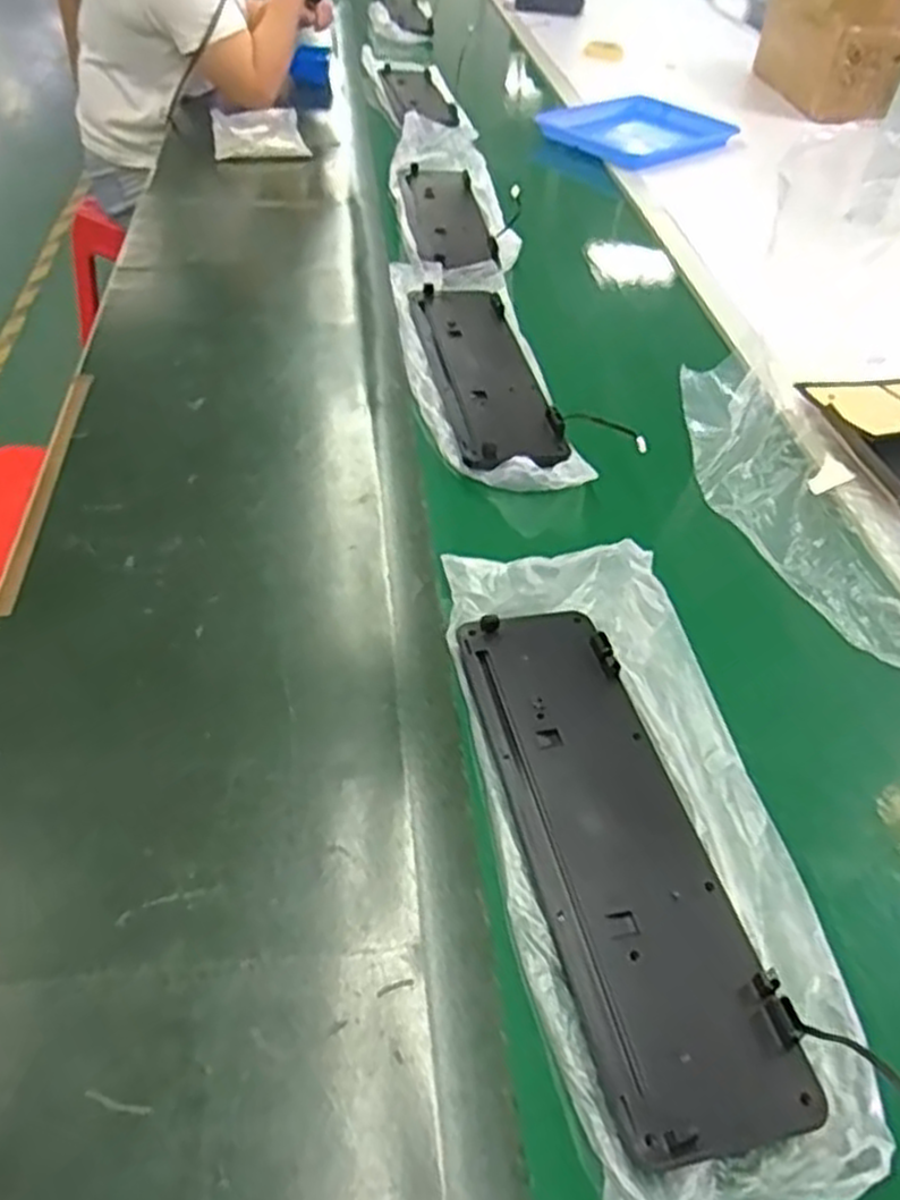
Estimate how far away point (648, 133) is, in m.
1.560
